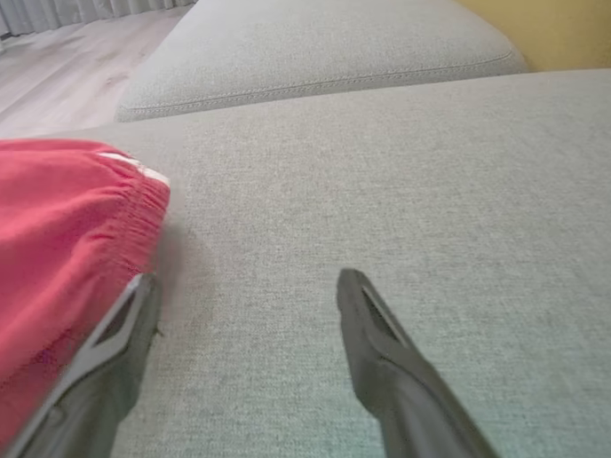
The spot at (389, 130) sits 30.7 cm from the camera.
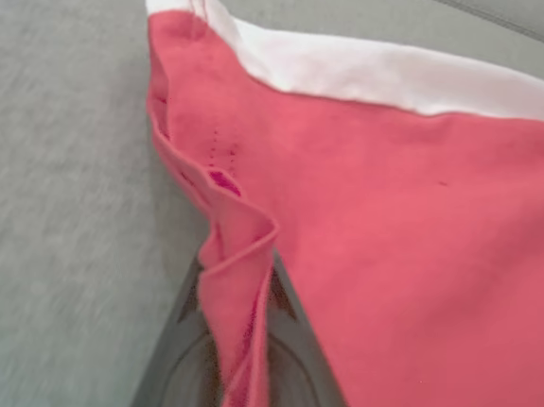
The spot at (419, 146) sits 16.2 cm from the camera.
